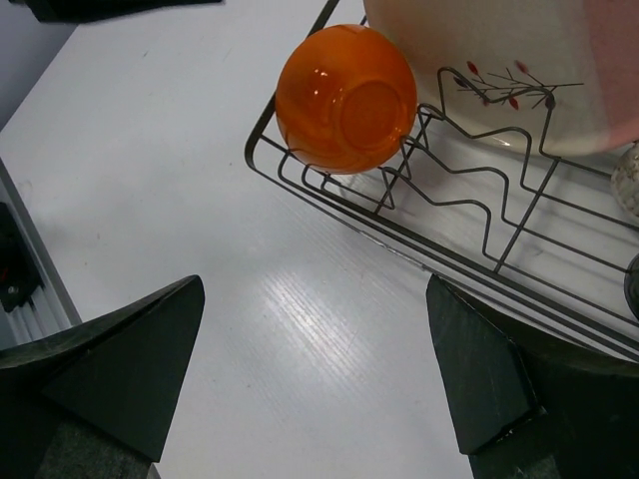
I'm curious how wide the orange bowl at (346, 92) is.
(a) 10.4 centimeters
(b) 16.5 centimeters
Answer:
a
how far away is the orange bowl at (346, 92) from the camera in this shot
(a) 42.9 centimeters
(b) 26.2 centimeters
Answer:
b
